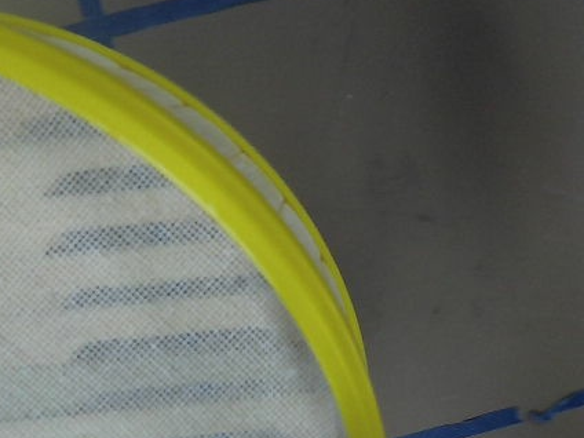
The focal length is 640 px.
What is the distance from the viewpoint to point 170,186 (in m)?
0.152

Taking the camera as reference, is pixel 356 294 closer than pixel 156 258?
No

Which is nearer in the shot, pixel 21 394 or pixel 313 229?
pixel 313 229

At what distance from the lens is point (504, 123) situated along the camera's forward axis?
312 mm

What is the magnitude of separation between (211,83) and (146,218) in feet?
0.544

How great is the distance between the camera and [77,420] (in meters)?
0.172

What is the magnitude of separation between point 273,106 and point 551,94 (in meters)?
0.137

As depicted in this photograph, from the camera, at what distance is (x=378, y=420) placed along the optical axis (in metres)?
0.133

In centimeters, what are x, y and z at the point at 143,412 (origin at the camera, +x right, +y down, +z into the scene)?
(-3.9, 5.2, 16.9)

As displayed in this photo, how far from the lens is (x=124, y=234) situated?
0.158 meters

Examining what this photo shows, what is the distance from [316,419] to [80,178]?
0.271 ft

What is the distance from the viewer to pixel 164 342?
0.164 metres

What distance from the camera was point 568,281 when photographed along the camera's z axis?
1.049 ft

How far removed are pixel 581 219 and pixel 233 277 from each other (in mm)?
228

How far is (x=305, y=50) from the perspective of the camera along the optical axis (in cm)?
30.8

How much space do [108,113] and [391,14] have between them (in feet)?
0.720

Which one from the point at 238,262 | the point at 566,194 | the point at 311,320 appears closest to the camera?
the point at 311,320

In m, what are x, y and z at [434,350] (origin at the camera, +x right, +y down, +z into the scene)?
(0.074, 0.068, 0.323)

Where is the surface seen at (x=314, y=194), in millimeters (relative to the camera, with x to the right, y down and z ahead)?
(11, -12, 315)

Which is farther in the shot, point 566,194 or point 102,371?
point 566,194

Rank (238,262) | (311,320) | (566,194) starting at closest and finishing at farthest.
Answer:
(311,320) < (238,262) < (566,194)

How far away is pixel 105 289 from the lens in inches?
6.40

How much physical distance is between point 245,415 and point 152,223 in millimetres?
55
